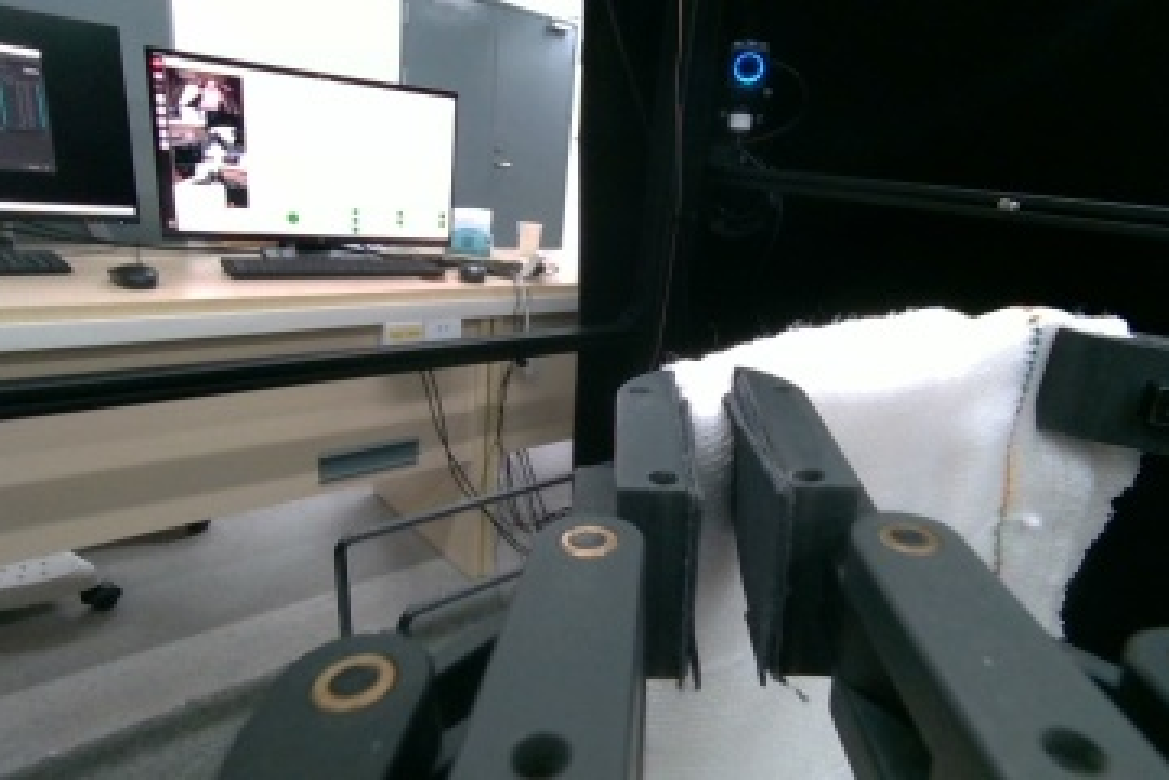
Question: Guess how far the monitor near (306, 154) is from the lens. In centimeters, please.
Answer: 152 cm.

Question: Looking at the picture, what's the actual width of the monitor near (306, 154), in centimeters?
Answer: 36 cm.

